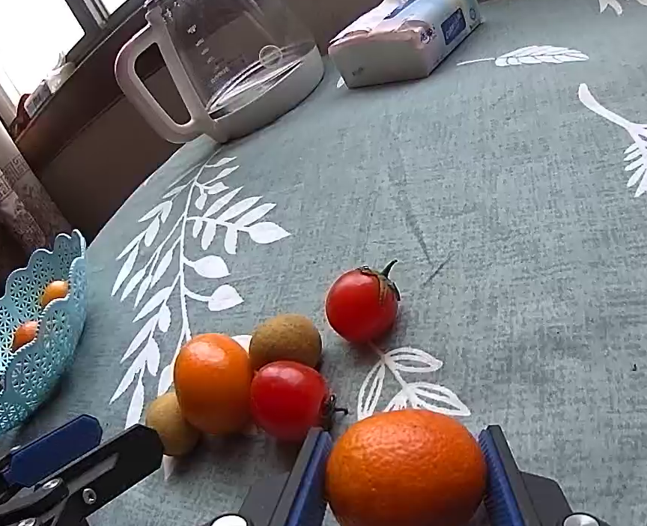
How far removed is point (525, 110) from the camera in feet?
0.779

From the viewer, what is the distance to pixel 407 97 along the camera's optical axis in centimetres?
32.0

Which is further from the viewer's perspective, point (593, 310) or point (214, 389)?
point (214, 389)

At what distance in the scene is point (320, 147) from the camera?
0.325 m

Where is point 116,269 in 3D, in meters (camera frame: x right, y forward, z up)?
(-0.186, 0.383, -0.001)

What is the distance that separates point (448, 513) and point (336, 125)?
0.297 metres

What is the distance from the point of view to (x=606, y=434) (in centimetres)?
10.3

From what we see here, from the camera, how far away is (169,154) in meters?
0.849

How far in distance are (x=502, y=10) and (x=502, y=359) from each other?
1.358 feet

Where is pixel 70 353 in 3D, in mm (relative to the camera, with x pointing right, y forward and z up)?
(-194, 307, -60)

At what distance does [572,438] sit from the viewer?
10.8 centimetres

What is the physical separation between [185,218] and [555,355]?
31.8cm

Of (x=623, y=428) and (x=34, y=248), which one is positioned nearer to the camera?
(x=623, y=428)

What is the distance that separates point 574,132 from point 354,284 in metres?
0.140

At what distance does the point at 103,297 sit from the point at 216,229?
125 mm

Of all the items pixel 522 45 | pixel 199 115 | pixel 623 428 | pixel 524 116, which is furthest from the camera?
pixel 199 115

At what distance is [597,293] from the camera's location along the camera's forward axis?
0.448ft

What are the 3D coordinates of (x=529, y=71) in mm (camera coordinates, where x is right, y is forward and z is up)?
(131, 269, 133)

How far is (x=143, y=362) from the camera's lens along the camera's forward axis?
260mm

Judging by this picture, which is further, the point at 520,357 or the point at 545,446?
the point at 520,357

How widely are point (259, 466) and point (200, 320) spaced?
0.367 feet

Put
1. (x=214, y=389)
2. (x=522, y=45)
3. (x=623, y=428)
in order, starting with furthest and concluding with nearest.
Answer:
(x=522, y=45) → (x=214, y=389) → (x=623, y=428)

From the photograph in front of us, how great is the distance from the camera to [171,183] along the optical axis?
46.7cm
